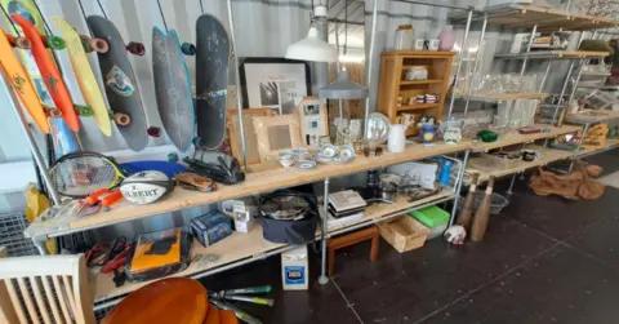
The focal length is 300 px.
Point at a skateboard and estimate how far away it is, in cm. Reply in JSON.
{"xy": [121, 83], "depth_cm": 157.8}
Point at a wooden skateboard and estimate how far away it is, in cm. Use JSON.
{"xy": [212, 80], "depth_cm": 177.6}
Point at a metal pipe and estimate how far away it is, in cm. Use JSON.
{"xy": [459, 62], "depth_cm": 269.7}
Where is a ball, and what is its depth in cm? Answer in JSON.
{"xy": [146, 187], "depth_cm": 147.1}
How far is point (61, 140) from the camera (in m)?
1.661
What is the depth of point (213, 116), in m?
1.825
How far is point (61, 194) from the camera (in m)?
1.523
